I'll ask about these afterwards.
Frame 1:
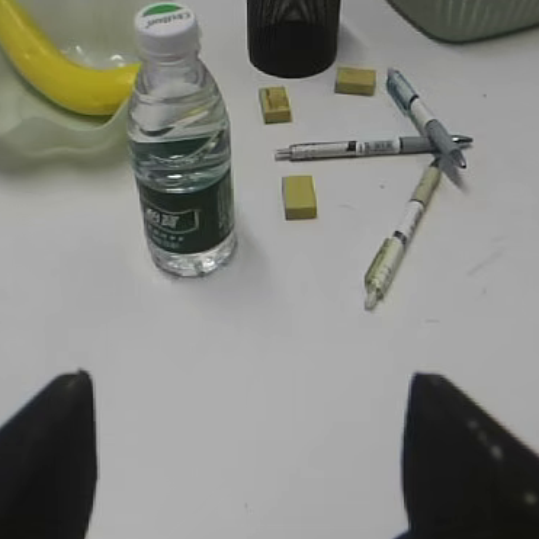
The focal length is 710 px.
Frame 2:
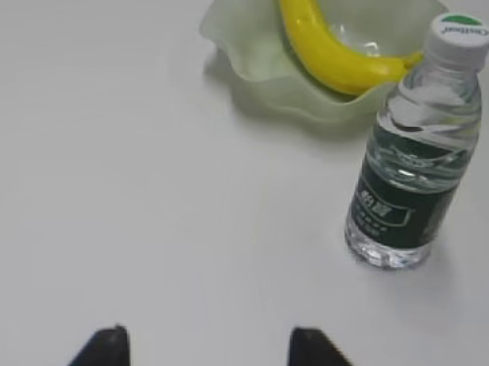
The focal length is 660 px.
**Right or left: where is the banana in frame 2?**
right

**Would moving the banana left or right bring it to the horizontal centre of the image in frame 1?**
right

